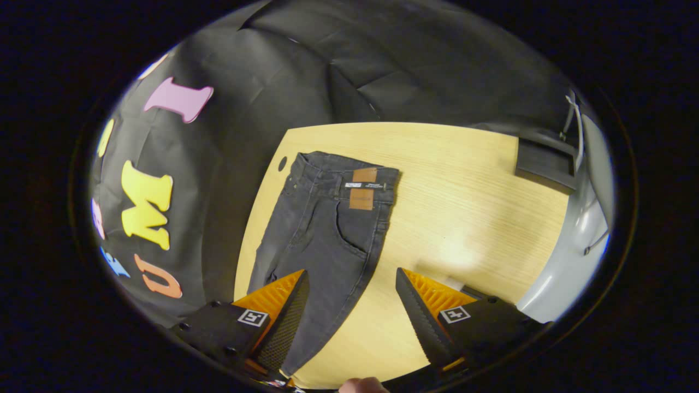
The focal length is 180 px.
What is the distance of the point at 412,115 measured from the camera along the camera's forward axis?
78.9 centimetres

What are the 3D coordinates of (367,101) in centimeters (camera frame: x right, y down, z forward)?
(8.5, -57.5, 74.8)

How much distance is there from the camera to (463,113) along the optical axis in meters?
0.636

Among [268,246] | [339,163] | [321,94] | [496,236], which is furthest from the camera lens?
[321,94]

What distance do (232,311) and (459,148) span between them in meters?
0.279

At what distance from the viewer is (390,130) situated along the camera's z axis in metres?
0.261

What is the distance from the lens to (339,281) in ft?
0.773

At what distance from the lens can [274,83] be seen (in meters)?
0.463

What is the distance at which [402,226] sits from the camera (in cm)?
21.7

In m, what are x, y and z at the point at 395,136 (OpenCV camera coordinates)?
(0.069, -0.116, 0.252)

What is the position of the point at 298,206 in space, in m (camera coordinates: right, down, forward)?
(-0.111, 0.011, 0.357)

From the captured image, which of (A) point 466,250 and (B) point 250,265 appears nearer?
(A) point 466,250

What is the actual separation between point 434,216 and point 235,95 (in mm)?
705

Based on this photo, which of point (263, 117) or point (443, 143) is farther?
point (263, 117)

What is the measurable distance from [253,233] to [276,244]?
247mm

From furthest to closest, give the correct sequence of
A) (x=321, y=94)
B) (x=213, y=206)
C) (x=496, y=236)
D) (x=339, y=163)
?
1. (x=321, y=94)
2. (x=213, y=206)
3. (x=339, y=163)
4. (x=496, y=236)

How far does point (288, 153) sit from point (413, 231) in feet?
1.527

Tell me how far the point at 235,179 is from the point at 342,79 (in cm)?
66.2

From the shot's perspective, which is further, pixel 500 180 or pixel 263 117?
pixel 263 117

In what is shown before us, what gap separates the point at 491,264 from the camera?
132 mm

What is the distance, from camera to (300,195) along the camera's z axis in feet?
1.172

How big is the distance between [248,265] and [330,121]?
2.410ft

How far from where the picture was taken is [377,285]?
0.213 metres
